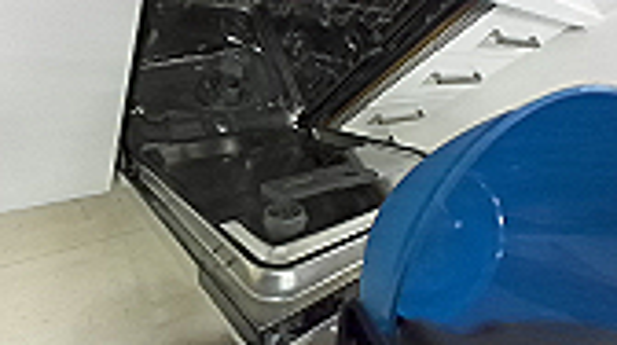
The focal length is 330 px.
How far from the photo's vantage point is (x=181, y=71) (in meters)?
0.963

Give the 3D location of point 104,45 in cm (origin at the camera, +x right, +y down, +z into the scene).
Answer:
(-23.9, -14.9, 39.0)

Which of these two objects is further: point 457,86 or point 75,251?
point 457,86

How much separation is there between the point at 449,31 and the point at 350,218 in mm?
533

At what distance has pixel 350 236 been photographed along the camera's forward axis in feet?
1.275

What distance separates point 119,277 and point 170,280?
0.127 meters

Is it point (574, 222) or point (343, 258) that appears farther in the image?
point (343, 258)

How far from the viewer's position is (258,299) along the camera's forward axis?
0.334 meters

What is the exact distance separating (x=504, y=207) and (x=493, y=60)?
0.937 m

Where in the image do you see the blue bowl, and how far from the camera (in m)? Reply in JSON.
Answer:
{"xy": [516, 222], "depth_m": 0.211}

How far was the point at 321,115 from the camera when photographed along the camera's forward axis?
105.0 cm

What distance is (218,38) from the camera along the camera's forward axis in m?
1.063

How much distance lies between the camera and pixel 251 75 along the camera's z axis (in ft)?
3.594

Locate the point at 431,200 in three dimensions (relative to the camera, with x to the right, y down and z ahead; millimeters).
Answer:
(43, 10, 116)

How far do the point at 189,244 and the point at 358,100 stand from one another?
0.652m

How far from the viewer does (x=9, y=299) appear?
741 mm

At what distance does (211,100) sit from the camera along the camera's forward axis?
0.986 m

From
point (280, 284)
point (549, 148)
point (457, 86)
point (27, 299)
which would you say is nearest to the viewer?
point (549, 148)
